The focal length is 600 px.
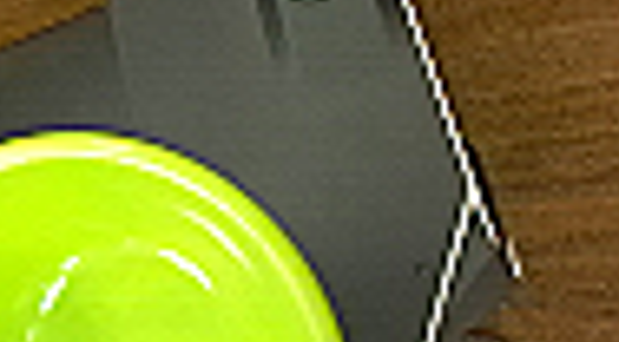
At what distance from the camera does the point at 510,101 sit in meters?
0.646

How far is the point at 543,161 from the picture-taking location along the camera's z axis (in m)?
0.645

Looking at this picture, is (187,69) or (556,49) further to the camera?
(556,49)

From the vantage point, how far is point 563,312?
645 mm

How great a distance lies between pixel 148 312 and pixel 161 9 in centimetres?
34.8

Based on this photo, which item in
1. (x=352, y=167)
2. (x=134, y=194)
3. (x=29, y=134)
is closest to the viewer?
(x=134, y=194)

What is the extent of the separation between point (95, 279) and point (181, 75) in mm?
303

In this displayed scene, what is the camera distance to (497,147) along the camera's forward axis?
0.626 meters

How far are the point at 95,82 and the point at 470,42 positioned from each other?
389 mm

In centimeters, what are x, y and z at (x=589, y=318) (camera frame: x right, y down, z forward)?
(27.9, 14.9, 64.8)

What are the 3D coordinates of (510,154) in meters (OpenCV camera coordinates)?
(0.201, -0.018, 0.633)

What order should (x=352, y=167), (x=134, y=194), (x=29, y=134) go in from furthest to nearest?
(x=29, y=134), (x=352, y=167), (x=134, y=194)

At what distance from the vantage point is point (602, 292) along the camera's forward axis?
0.643 m

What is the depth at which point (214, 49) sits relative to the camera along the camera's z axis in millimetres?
444

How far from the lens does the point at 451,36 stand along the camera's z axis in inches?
25.26

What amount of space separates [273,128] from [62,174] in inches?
10.89

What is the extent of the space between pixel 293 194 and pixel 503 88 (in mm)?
330

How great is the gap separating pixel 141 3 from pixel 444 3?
0.333m

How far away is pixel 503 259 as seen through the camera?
0.417 metres

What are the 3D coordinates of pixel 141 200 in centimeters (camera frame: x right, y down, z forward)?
(-4.9, 0.9, 16.8)

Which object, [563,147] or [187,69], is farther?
[563,147]

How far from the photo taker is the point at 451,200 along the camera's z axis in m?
0.388

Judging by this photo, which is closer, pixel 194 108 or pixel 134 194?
pixel 134 194
